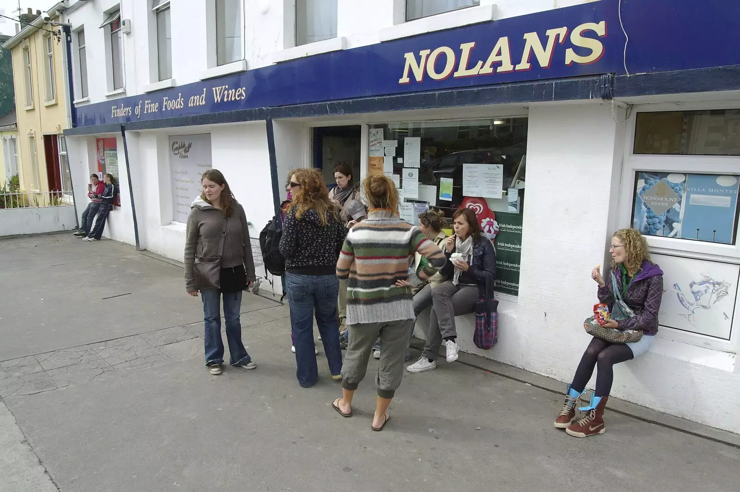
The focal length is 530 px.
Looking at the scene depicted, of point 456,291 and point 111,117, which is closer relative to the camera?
point 456,291

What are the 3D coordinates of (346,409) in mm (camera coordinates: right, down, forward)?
(-169, 1186, 3830)

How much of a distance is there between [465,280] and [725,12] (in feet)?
8.74

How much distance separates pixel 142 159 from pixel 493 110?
318 inches

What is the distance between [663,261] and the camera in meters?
3.94

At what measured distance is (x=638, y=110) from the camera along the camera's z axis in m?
3.91

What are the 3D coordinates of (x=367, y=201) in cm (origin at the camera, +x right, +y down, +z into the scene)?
(-1, -30, 351)

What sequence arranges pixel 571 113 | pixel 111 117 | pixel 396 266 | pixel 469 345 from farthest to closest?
pixel 111 117 > pixel 469 345 > pixel 571 113 > pixel 396 266

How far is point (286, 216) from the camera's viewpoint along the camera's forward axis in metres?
4.01

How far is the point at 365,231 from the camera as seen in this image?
344 cm

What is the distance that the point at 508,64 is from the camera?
169 inches

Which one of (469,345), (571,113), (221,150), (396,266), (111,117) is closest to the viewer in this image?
(396,266)

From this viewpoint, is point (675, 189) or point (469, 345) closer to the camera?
point (675, 189)

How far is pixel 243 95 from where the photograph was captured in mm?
7309

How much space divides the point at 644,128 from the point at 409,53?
2.23 meters

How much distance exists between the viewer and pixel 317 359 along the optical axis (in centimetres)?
495

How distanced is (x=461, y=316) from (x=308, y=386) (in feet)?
5.46

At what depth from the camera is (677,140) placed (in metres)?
3.85

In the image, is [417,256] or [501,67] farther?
[417,256]

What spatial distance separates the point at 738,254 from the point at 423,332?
2.79 meters

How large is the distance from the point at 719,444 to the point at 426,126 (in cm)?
376

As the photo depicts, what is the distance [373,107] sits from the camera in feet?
17.7

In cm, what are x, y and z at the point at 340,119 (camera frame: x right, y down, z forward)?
(-35, -150, 627)
